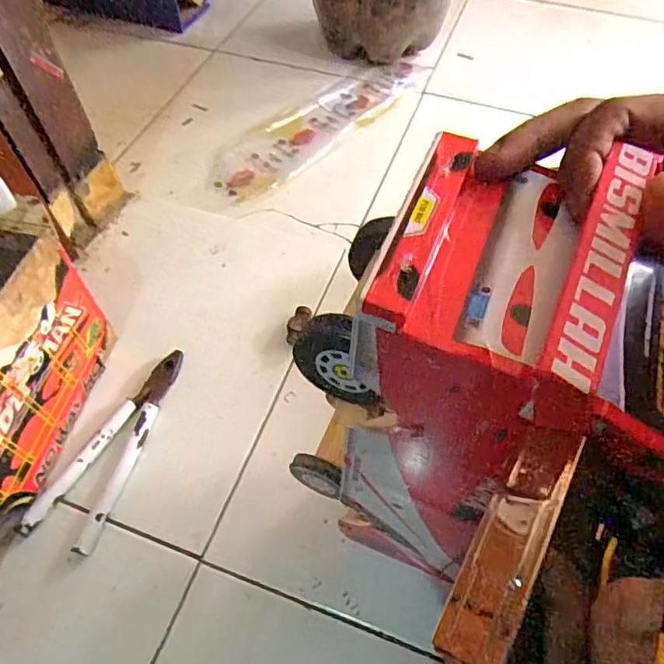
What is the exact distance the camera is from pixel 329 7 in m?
0.828

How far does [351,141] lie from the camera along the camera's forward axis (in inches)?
32.08

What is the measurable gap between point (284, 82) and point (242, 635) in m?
0.811

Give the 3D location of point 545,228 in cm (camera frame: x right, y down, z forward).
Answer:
(8.4, -4.1, 20.6)

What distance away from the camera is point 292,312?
62.2 cm

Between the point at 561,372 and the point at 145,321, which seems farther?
the point at 145,321

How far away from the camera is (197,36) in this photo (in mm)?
974

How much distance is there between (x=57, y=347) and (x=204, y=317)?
0.166 meters

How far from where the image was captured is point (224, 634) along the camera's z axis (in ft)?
1.469

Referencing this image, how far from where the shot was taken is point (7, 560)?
1.565 ft

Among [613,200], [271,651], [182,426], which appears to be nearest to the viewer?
[613,200]

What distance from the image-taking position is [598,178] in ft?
0.662

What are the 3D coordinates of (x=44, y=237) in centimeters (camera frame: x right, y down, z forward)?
(-25.0, -8.2, 45.9)

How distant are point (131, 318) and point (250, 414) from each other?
0.621 ft

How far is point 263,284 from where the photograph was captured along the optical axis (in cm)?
64.7

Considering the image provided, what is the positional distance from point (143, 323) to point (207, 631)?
1.088 ft

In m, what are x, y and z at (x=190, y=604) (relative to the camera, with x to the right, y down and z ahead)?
(-0.123, 0.237, 0.458)

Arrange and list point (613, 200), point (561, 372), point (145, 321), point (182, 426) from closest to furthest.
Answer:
1. point (561, 372)
2. point (613, 200)
3. point (182, 426)
4. point (145, 321)

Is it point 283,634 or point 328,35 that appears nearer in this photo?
point 283,634

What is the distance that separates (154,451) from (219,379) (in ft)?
0.331

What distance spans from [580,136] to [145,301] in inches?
20.89

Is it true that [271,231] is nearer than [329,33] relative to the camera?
Yes

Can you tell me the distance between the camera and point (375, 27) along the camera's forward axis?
0.853m
